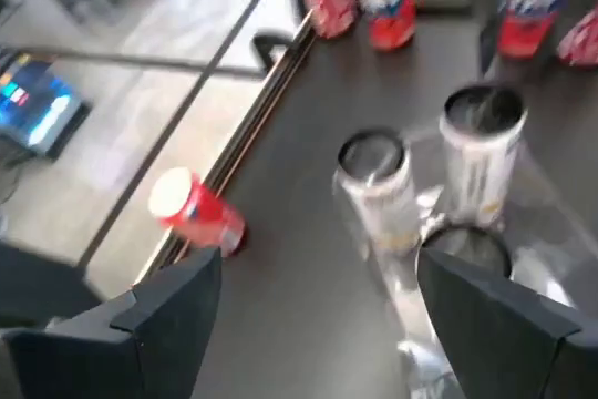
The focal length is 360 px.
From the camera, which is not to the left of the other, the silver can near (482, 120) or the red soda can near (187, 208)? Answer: The silver can.
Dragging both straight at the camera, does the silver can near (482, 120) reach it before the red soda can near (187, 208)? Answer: Yes.
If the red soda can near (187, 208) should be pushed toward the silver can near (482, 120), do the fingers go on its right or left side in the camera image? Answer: Left.
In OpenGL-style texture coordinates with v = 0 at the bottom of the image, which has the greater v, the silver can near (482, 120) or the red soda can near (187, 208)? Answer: The silver can.
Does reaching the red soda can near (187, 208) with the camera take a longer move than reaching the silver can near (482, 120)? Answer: Yes.
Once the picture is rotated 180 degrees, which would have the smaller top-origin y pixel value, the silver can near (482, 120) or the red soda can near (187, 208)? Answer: The red soda can.
